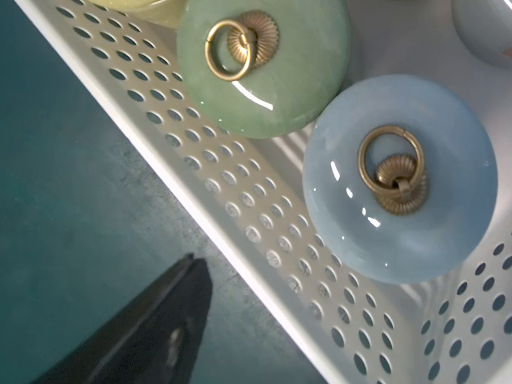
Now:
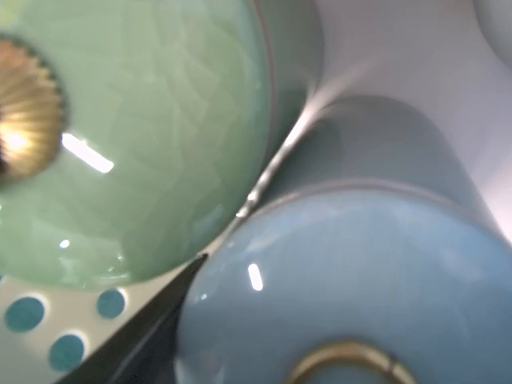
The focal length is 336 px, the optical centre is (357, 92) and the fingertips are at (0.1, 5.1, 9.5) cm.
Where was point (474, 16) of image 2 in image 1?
[454, 28]
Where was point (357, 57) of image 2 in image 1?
[387, 61]
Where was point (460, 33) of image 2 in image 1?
[449, 43]
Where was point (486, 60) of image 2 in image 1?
[467, 58]
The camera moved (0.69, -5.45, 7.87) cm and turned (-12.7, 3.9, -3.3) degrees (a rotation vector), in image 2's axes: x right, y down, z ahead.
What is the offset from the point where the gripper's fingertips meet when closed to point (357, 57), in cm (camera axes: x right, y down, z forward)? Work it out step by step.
Same point in image 1: (387, 61)
Lens distortion: small
Corrected for the turn = (387, 61) rotated by (12.7, -3.9, 3.3) degrees = (369, -15)
Disparity in y = -15 - 57 = -72 px
Pixels from centre = -15 - 92 = -107 px
Depth = (focal length * move down - pixels from centre * move ahead) / disparity = (336 * (-5.45) - (-107) * 7.87) / (-72) = (-1831.2 - (-842.09)) / (-72) = -989.11 / (-72) = 13.7 cm
Right of the camera = (x - centre x) * depth / focal length = (357 - 357) * 13.7 / 336 = 0.0 cm
Down from the camera = (y - centre y) * depth / focal length = (57 - 92) * 13.7 / 336 = -1.4 cm
Offset = (right, down, depth) - fingertips = (0.0, -1.4, 13.7) - (0.1, 5.1, 9.5) = (-0.1, -6.5, 4.2) cm
If I closed now, would that point be between the fingertips? no
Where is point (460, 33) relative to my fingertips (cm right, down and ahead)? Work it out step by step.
Same point in image 1: (449, 43)
Lens distortion: small
Corrected for the turn = (449, 43) rotated by (12.7, -3.9, 3.3) degrees = (434, -30)
Disparity in y = -30 - 33 = -63 px
Pixels from centre = -30 - 92 = -122 px
Depth = (focal length * move down - pixels from centre * move ahead) / disparity = (336 * (-5.45) - (-122) * 7.87) / (-63) = (-1831.2 - (-960.14)) / (-63) = -871.06 / (-63) = 13.8 cm
Right of the camera = (x - centre x) * depth / focal length = (460 - 357) * 13.8 / 336 = 4.2 cm
Down from the camera = (y - centre y) * depth / focal length = (33 - 92) * 13.8 / 336 = -2.4 cm
Offset = (right, down, depth) - fingertips = (4.2, -2.4, 13.8) - (0.1, 5.1, 9.5) = (4.1, -7.5, 4.3) cm
If I closed now, would that point be between the fingertips? no
